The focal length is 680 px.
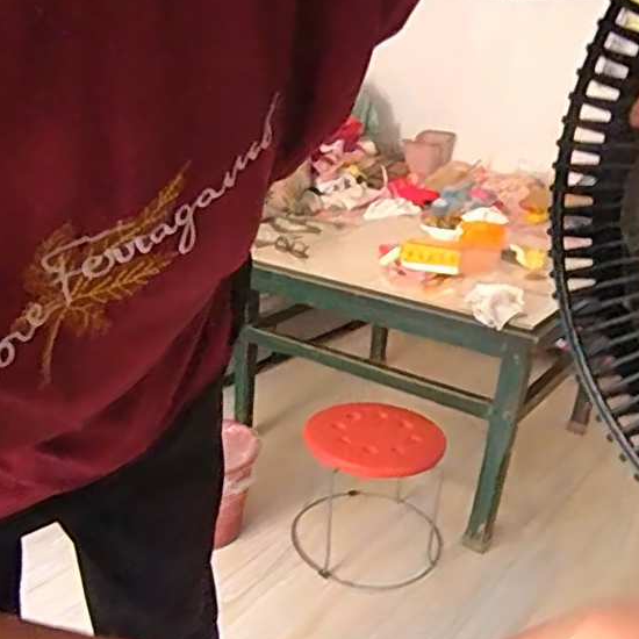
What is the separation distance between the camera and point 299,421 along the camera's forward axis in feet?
6.26

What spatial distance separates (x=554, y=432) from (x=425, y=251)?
909 mm

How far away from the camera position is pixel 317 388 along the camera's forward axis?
1980 mm

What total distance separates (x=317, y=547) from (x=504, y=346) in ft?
2.10

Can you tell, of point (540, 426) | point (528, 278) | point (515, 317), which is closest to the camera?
point (515, 317)

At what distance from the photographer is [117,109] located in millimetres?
199

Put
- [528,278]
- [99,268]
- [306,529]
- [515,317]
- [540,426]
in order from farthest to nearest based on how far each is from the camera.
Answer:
[540,426] > [528,278] > [306,529] > [515,317] > [99,268]

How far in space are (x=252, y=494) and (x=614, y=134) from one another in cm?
149.5

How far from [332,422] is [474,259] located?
712 mm

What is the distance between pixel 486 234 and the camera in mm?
2028

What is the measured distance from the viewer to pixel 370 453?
149.0 cm

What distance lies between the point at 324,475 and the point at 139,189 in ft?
5.30

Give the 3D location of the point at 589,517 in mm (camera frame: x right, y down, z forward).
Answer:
(850, 625, 2107)

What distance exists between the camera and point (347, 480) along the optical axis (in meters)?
1.80

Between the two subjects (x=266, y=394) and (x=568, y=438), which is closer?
(x=266, y=394)

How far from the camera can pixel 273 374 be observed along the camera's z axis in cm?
199.7

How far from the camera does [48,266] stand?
223 mm

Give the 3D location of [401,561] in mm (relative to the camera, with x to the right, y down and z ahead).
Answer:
(203, 600, 1637)

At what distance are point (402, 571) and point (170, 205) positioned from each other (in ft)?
5.08

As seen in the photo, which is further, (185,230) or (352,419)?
(352,419)

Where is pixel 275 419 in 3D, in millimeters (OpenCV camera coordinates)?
(-124, 287, 1904)

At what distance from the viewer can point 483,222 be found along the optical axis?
2053mm

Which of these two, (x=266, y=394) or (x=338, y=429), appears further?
(x=266, y=394)
